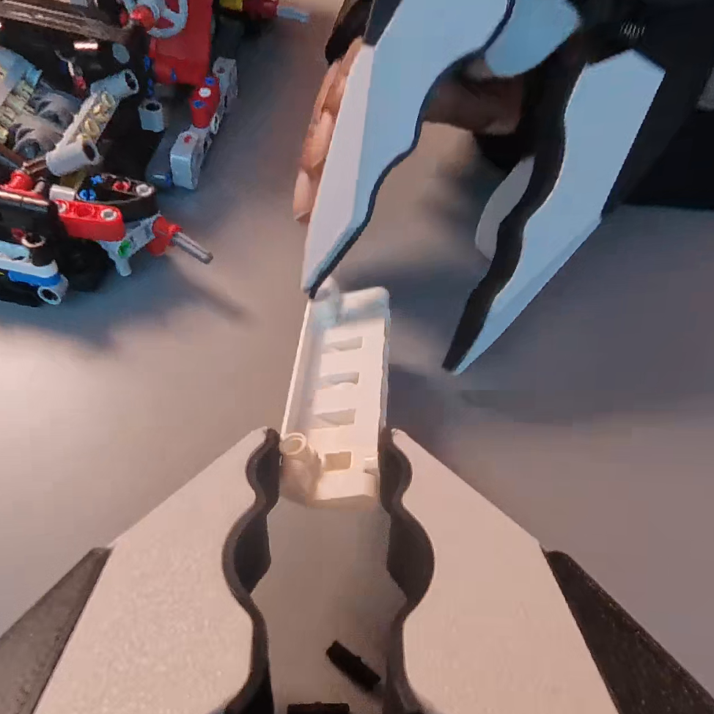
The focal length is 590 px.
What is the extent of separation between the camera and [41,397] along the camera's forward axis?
187 millimetres

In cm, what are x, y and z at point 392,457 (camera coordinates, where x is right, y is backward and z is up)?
(0.7, -12.1, -2.2)

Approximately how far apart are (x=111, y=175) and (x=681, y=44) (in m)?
0.179

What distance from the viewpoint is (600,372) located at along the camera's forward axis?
231 mm

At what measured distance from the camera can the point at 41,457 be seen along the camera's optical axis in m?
0.174

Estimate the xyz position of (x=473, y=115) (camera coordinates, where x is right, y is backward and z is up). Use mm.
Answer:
(43, -253, 86)

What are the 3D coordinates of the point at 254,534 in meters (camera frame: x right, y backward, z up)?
(-0.018, -0.097, -0.031)

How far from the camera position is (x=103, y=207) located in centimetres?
20.5

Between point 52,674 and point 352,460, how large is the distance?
0.302 feet

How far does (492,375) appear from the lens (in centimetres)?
22.1

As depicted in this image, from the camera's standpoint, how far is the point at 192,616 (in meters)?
0.075

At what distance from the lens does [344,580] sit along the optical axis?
163 millimetres

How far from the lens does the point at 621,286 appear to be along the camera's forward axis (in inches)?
10.32

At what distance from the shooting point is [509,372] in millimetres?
224
